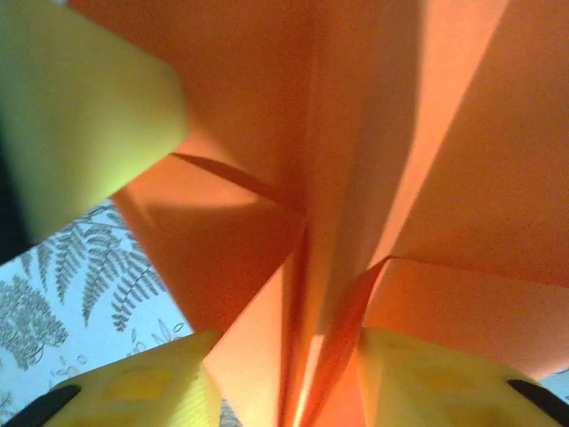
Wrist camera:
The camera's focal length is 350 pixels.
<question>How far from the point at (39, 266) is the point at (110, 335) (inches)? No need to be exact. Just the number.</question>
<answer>2</answer>
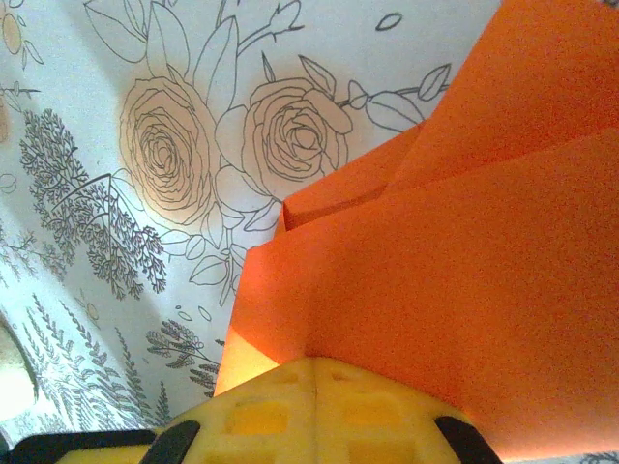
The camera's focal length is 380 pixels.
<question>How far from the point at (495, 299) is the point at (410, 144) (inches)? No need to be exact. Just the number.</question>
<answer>1</answer>
